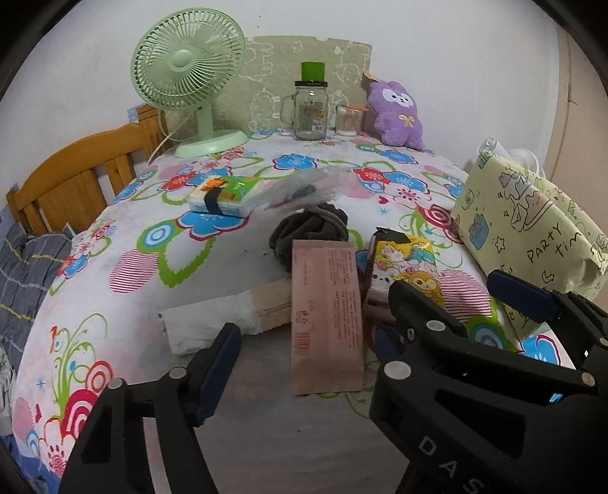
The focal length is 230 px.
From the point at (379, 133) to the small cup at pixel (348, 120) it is 8.6 cm.
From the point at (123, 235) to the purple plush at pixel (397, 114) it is 59.5 cm.
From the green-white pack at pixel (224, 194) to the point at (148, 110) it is 48.8 cm.
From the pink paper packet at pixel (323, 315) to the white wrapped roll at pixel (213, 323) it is 6.3 cm.
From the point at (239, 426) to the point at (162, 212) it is 25.2 cm.
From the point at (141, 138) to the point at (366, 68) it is 64.0 cm.
